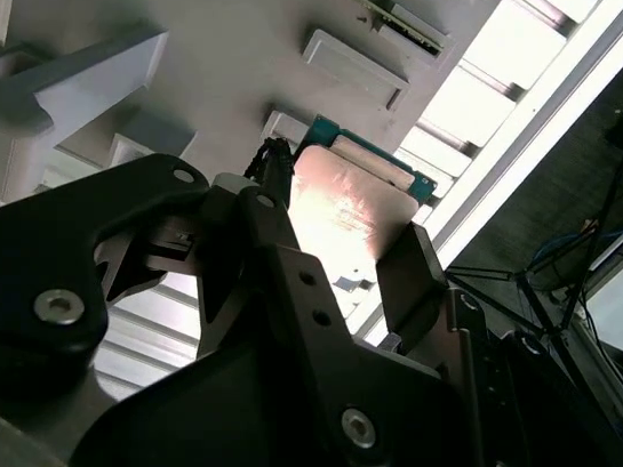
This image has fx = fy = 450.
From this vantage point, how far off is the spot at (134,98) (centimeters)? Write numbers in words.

twenty-six centimetres

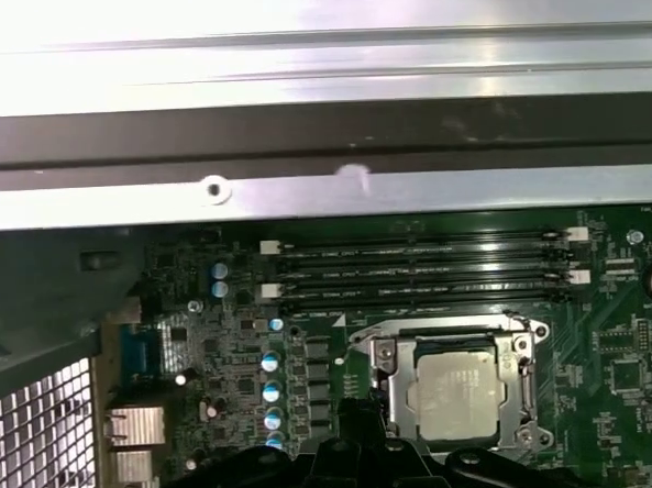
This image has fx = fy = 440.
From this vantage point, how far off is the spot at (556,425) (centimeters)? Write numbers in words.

twenty-two centimetres

